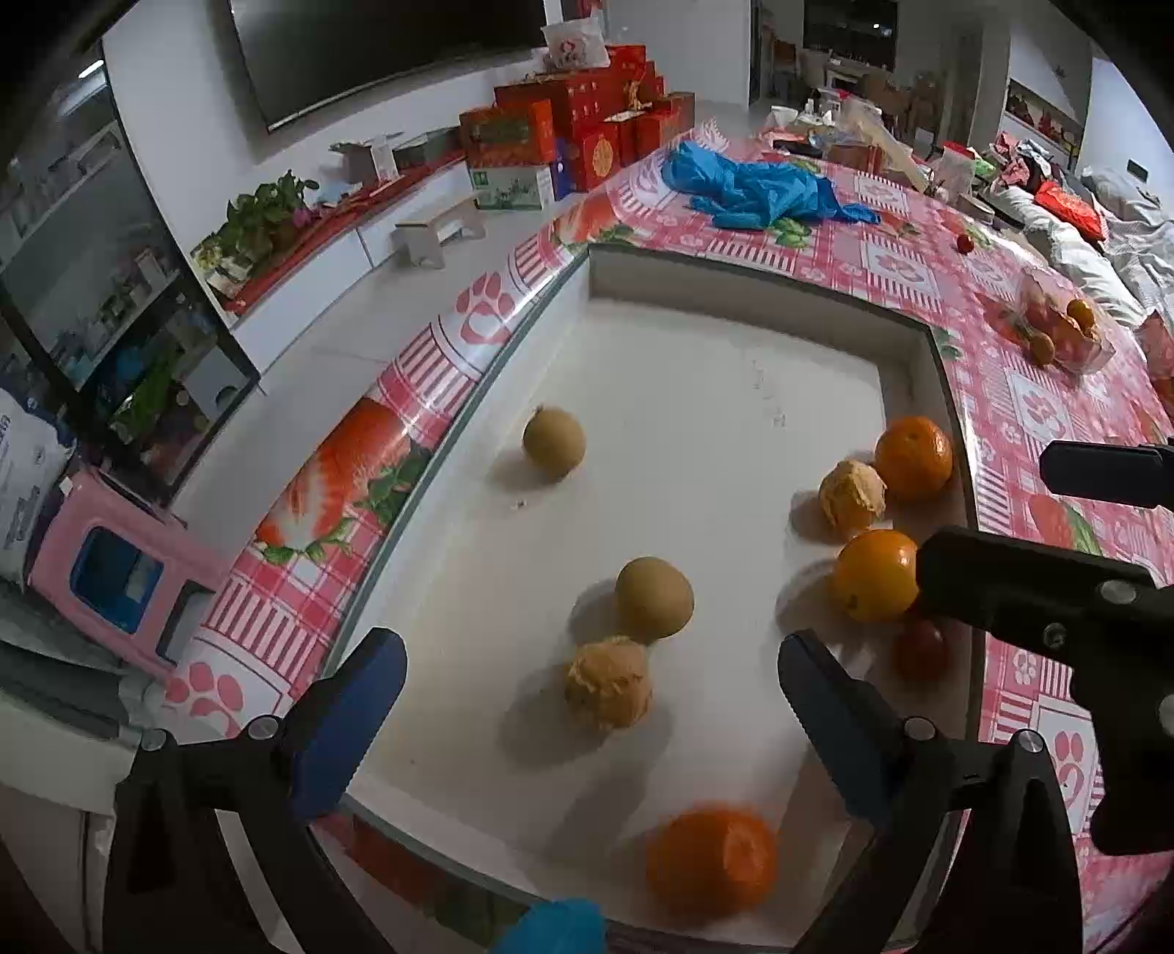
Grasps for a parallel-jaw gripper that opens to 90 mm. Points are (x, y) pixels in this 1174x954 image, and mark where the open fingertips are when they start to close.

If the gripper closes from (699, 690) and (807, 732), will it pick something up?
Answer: No

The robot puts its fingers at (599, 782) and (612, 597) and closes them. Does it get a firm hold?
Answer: No

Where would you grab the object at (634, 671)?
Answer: [[533, 654], [693, 718]]

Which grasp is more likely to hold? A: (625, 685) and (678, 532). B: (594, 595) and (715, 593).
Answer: B

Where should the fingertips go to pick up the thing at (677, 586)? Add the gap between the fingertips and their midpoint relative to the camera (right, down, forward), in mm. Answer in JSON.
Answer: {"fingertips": [[587, 591], [720, 618]], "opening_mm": 48, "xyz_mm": [22, 36, 154]}

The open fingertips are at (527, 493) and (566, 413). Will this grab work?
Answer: Yes

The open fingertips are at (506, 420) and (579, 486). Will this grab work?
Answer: No

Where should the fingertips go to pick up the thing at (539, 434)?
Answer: [[541, 507], [565, 407]]

